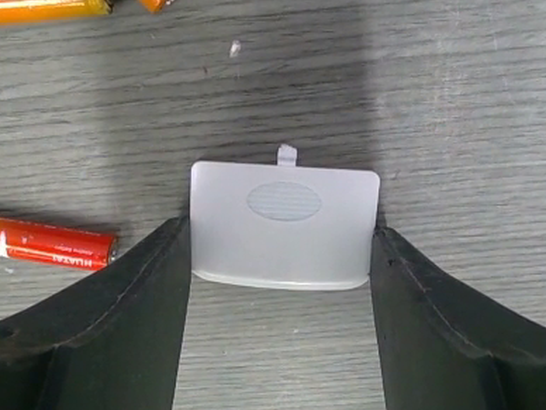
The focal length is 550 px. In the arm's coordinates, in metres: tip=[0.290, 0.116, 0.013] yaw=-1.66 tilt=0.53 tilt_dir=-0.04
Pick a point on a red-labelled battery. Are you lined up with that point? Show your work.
Red-labelled battery: at (9, 238)
Spot straight below the gripper: (280, 235)
Offset right in the picture ≈ -0.069 m
Offset up in the picture ≈ 0.002 m
Picture right, in the arm's axes = (cos(yaw), sin(yaw)) = (cos(-1.66), sin(-1.66)) = (-0.089, -0.996)
Picture up, in the arm's axes = (-sin(yaw), cos(yaw)) = (0.996, -0.089)
Move = offset right × picture right + offset up × picture up = -0.069 × (-0.089, -0.996) + 0.002 × (0.996, -0.089) = (0.008, 0.069) m
Goal = tip + move = (0.290, 0.116) + (0.008, 0.069) = (0.298, 0.185) m
Distance to move = √(0.008² + 0.069²) = 0.069 m
Lined up (within 0.02 m)? 0.069 ≥ 0.02, so no
